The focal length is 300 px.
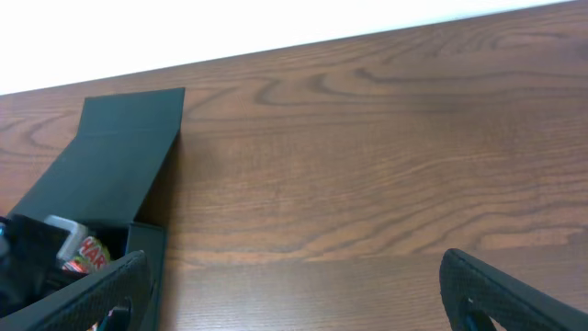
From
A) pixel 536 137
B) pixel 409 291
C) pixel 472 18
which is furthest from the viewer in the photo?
pixel 472 18

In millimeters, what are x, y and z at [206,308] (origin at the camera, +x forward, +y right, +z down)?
(404, -116, 197)

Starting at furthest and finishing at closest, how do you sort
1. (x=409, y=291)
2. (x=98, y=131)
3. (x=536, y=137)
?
(x=98, y=131)
(x=536, y=137)
(x=409, y=291)

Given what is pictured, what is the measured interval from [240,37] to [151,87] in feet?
0.606

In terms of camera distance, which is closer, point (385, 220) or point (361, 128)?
point (385, 220)

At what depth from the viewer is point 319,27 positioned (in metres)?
0.495

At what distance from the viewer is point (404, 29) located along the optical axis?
1.589 feet

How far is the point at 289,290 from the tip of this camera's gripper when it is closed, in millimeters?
327

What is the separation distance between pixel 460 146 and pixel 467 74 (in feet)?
0.381

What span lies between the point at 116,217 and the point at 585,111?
643 mm

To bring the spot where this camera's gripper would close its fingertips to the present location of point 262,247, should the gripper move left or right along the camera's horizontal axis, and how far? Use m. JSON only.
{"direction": "left", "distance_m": 0.040}

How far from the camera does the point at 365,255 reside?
0.391 m

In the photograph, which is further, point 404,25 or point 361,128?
point 404,25

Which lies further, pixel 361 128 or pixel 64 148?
pixel 64 148

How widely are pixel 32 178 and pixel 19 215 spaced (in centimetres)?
25.2

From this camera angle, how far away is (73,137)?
1.735 ft

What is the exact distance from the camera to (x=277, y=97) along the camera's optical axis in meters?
0.485

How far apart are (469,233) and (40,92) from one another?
77.8 centimetres

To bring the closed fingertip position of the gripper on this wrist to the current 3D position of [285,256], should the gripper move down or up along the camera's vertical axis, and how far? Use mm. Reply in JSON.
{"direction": "down", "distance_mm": 92}

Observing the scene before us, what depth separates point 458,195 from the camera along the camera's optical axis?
0.394 m

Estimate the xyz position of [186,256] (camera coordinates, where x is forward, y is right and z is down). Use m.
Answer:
(0.431, -0.152, 0.134)

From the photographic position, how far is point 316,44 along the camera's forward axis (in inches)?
19.85

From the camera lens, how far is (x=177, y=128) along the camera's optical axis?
0.498 m

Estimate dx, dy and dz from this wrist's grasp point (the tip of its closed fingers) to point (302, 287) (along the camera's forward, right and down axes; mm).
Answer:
(298, 15, 128)

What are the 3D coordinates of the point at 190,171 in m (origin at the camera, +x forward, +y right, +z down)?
(0.471, -0.159, 0.012)

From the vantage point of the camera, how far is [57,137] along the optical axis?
1.754 feet

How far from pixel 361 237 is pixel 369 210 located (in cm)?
3.9
